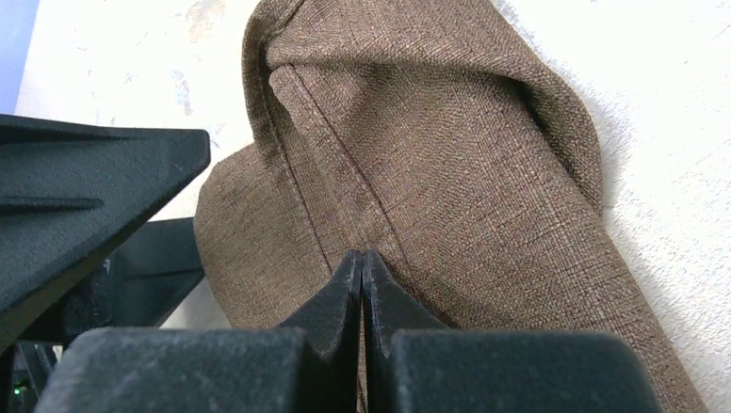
Operator: If you measured from the camera, would the spot at (309,183) or the spot at (588,124) be closer?
Robot: The spot at (588,124).
Operator: Farther one, the spot at (445,196) or the spot at (166,56)?
Robot: The spot at (166,56).
Operator: What distance separates the spot at (62,273) from the camera?
Robot: 101 millimeters.
Operator: If I'm looking through this camera, how far away is the napkin near (449,173)?
Robot: 128 millimeters.
